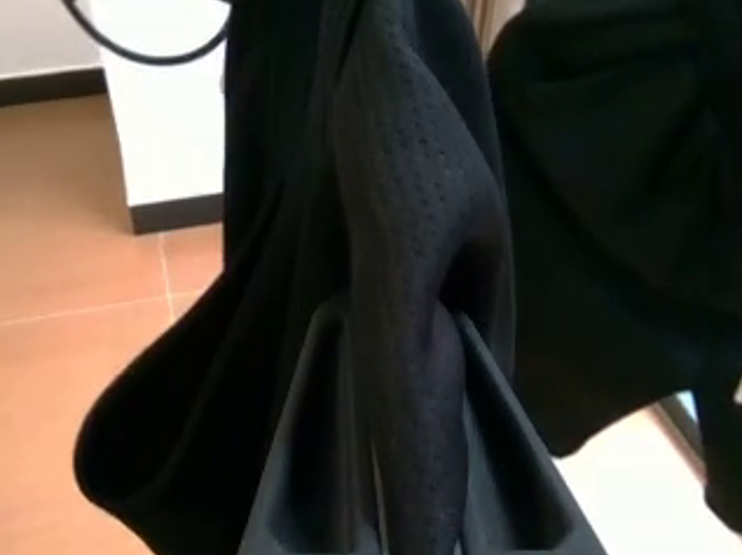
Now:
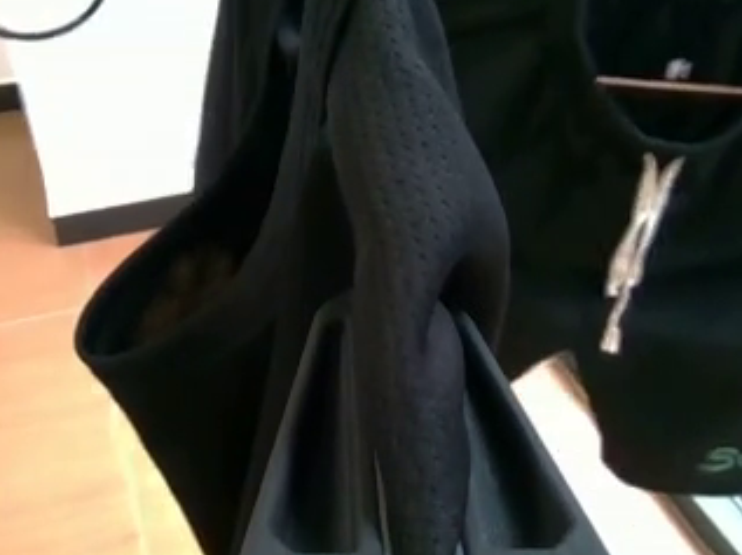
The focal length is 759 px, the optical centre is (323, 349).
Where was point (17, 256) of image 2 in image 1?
[93, 243]
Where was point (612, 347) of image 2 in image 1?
out of view
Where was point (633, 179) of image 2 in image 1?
out of view
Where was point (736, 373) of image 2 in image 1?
out of view
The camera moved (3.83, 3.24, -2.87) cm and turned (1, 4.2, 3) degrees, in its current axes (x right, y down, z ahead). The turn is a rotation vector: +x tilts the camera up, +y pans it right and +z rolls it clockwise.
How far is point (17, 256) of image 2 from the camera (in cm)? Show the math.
Match in image 1: (93, 243)
Lens distortion: small
Without the rotation = (93, 243) rotated by (-1, -4.2, -3) degrees = (26, 268)
Shift in y = 268 - 256 = 12 px
Pixels from centre = 268 - 349 = -81 px
Depth = (focal length × move down - pixels from centre × move ahead) / shift = (759 × 3.24 - (-81) × (-2.87)) / 12 = (2459.16 - 232.47) / 12 = 2226.69 / 12 = 185.6 cm
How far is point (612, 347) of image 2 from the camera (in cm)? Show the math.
Match in image 1: out of view, so can't triangulate
Estimated depth ≈ 58.3 cm
